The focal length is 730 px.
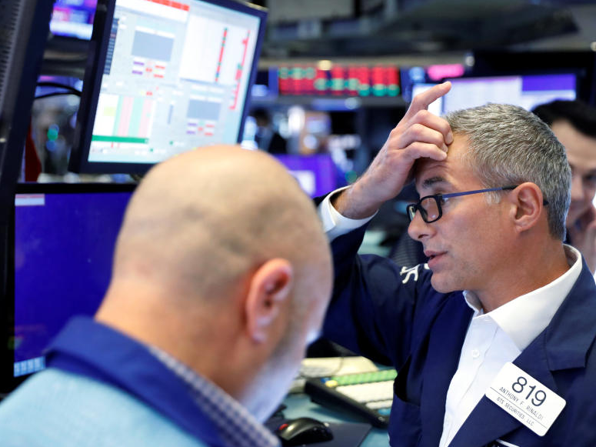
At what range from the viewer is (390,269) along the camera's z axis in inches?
71.1

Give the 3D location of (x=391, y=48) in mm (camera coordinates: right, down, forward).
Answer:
(1294, -2428, 10148)

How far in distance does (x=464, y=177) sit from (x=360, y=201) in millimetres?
275

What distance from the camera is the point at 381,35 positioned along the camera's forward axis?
8.71 meters

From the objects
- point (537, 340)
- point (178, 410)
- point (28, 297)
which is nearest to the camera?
point (178, 410)

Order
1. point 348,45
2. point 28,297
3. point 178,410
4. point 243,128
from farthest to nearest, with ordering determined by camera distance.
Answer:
point 348,45 > point 243,128 > point 28,297 > point 178,410

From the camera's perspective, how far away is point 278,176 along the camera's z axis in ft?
2.44

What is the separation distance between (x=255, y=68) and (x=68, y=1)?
2391 millimetres

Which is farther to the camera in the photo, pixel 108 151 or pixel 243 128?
pixel 243 128

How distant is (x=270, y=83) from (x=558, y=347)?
7563 mm

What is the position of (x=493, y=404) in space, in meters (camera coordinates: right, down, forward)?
(0.35, 0.33, 1.31)

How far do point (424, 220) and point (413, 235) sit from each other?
5 centimetres

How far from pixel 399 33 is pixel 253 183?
830 centimetres

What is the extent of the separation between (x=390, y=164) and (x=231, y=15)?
1.89ft

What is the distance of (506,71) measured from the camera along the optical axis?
322 centimetres

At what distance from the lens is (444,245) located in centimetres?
148

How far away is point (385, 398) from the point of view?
193 cm

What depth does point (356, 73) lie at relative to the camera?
812cm

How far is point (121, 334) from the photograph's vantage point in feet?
2.19

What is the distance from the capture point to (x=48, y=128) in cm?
672

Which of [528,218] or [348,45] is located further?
[348,45]

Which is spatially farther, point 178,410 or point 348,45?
point 348,45

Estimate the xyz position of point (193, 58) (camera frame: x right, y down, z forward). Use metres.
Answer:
(-0.25, -0.39, 1.73)
